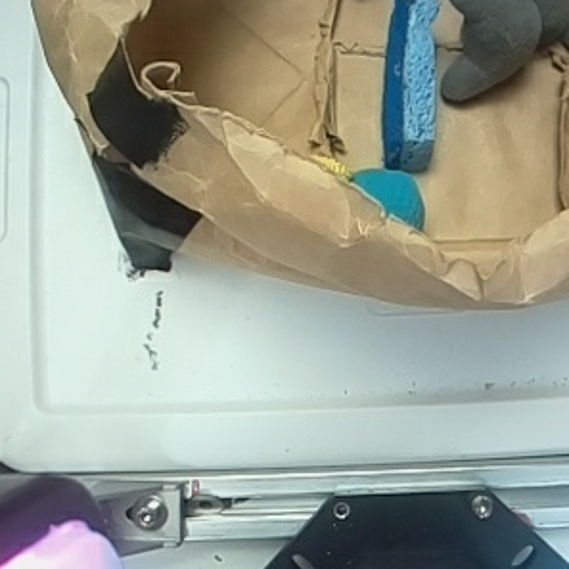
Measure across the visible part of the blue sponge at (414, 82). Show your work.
Physical span ≈ 2.3 cm
Opposite edges: (383, 81), (437, 83)
Span in pixels = sqrt((437 - 383)^2 + (83 - 81)^2) = 54 px
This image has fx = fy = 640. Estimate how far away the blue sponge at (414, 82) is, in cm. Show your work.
Depth = focal length * physical span / span in pixels = 640 * 2.3 / 54 = 27.3 cm
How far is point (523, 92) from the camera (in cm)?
28.9
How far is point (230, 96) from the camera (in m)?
0.296
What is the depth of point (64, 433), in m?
0.285
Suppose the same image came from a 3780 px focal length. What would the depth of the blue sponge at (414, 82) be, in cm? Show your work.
Depth = focal length * physical span / span in pixels = 3780 * 2.3 / 54 = 161.0 cm
